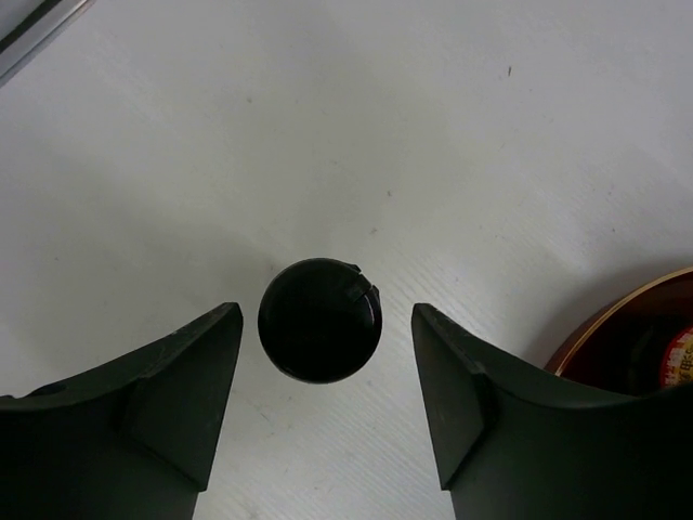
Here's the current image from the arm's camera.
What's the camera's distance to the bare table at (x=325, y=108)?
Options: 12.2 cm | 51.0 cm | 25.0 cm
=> 25.0 cm
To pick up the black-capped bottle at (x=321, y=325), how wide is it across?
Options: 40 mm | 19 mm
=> 40 mm
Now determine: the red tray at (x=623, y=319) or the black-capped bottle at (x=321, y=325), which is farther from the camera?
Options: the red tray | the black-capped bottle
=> the red tray
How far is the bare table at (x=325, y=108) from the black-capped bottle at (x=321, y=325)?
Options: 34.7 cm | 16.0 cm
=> 16.0 cm
